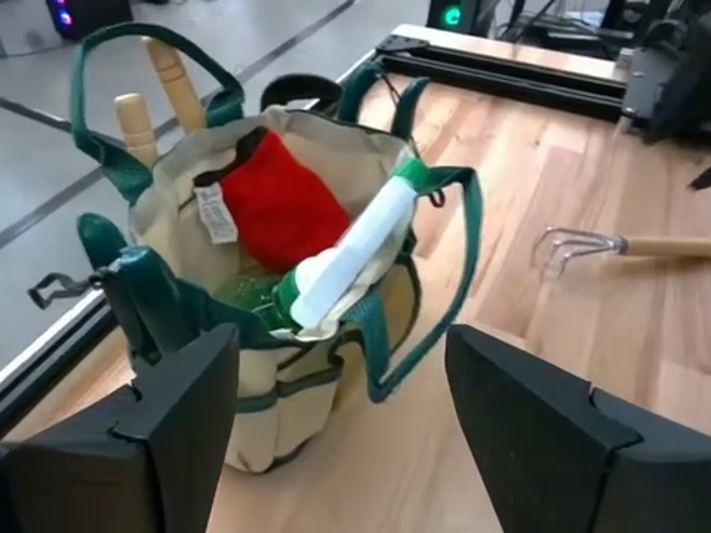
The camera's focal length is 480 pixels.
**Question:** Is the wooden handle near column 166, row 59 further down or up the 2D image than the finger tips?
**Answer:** up

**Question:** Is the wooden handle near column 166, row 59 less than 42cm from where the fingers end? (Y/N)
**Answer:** Y

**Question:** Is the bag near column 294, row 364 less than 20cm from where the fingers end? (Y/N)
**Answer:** Y

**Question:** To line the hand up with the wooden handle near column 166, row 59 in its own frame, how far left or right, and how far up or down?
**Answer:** 8.9cm left and 7.6cm up

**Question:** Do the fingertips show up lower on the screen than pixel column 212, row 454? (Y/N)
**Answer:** N

